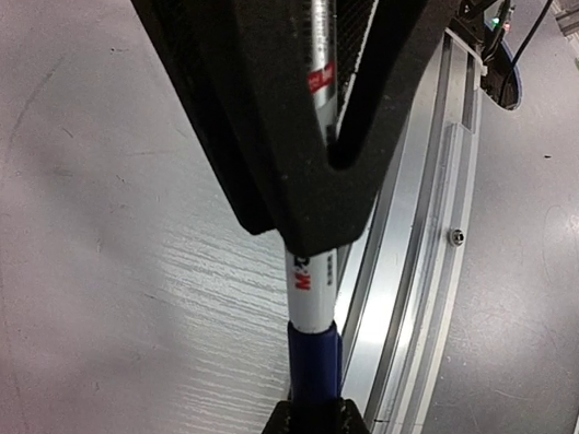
Q1. side-to-side offset of the marker near 310,295 from fingertips
A1. left: 0.2 centimetres

Q2. how far up or down should you move the gripper, in its own frame, to line up on the marker near 310,295?
A) up: 4.3 centimetres
B) down: 4.3 centimetres
A2. A)

